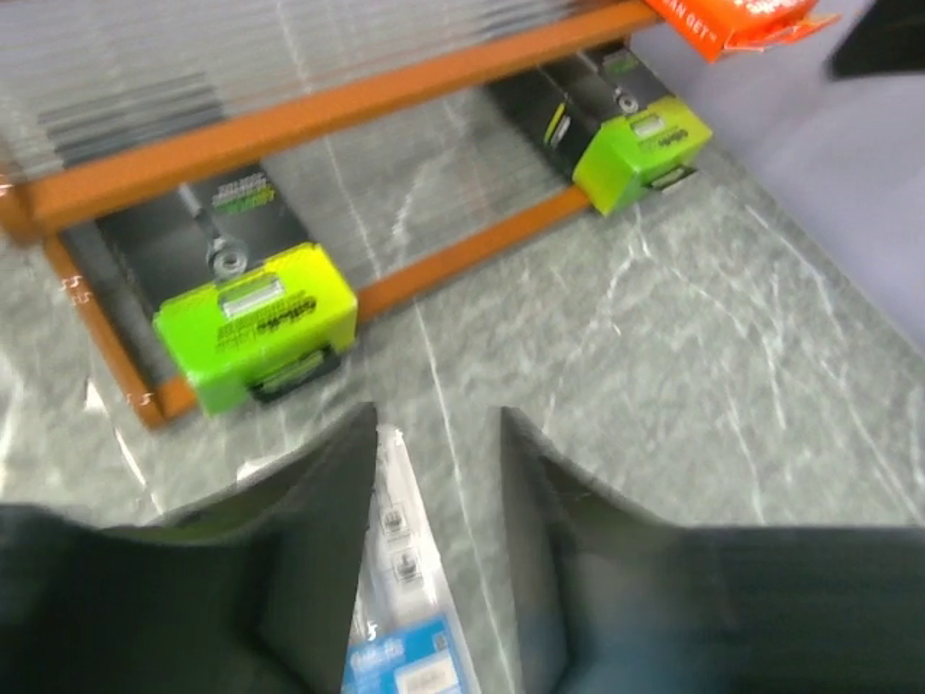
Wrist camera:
<question>Printed on a clear overhead transparency and flipped over, which side of the orange rail at 94,188 would the orange pack at 720,28 show up on, left or right?</question>
<answer>left</answer>
<question>Coming at the orange rail at 94,188 from the side opposite the orange pack at 720,28: is that the left or right in the camera image?</question>
<answer>left</answer>
<question>Reading the picture as a north-up map, is the orange rail at 94,188 further south than the orange pack at 720,28?</question>
<answer>yes</answer>
<question>Using the usual image convention with the origin at the top-left corner, which has a smaller row index: the orange pack at 720,28 or the orange rail at 94,188?</question>
<answer>the orange pack</answer>
